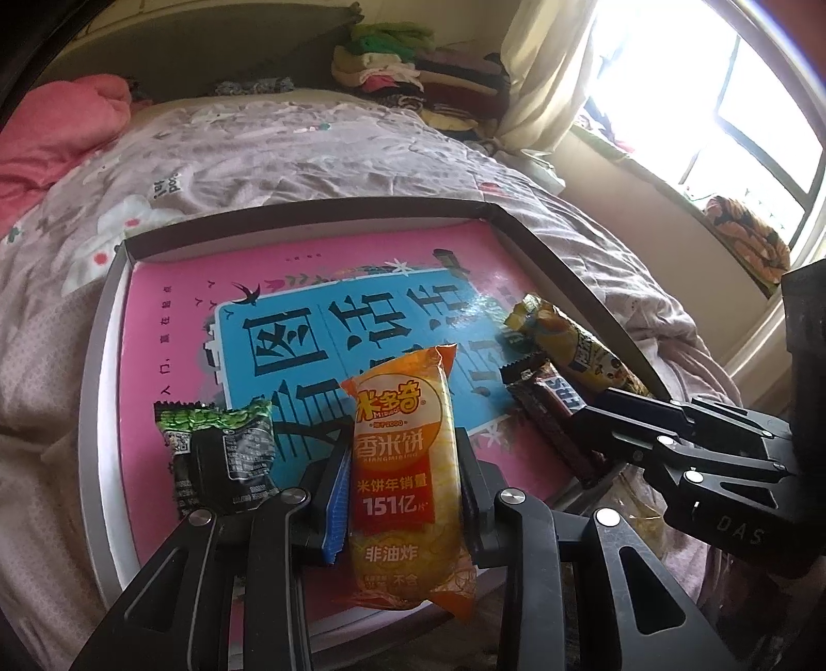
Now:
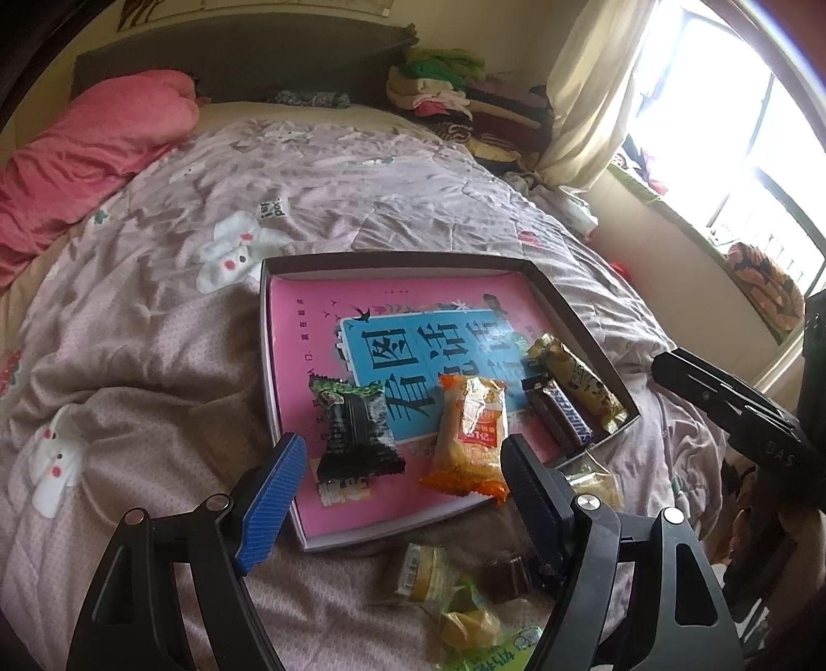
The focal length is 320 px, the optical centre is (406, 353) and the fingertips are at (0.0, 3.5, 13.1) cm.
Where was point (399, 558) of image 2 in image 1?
out of view
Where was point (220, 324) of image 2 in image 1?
[68, 336]
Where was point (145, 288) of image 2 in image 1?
[23, 305]
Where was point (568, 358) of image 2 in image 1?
[567, 327]
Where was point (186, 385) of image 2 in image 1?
[28, 425]
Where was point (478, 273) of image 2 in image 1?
[425, 224]
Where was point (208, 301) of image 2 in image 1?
[60, 308]
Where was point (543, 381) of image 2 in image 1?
[534, 366]
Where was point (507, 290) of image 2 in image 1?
[468, 242]
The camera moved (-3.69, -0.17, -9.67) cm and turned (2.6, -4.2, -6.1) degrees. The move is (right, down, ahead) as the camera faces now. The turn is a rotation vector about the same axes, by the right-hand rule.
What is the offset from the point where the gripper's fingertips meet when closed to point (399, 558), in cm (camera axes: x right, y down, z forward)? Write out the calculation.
Match in image 1: out of view, so can't triangulate
Depth by eye: about 14.4 cm
Right of the camera: about -0.4 cm
Down from the camera: about 10.9 cm
Offset = (right, down, depth) - fingertips = (-0.4, 10.9, 14.4) - (0.0, 3.5, 13.1) = (-0.4, 7.4, 1.3) cm
Between the fingers? no
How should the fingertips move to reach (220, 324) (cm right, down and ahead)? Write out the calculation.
Match in image 1: (68, 336)
Lens distortion: too large to triangulate
Depth by eye: about 20.7 cm
Right of the camera: about -13.7 cm
Down from the camera: about -2.2 cm
Offset = (right, down, depth) - fingertips = (-13.7, -2.2, 20.7) - (0.0, 3.5, 13.1) = (-13.7, -5.7, 7.6) cm
Between the fingers? no
